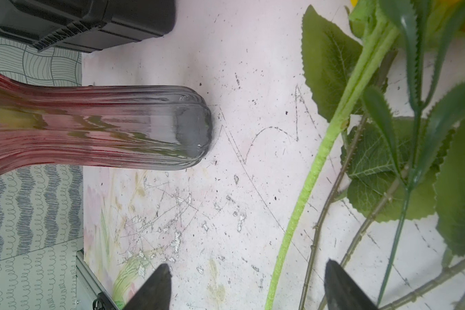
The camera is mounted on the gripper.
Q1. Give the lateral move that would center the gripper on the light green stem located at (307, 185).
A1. 4.3cm right

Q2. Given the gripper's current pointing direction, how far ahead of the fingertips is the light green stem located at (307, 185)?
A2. Approximately 7.1cm

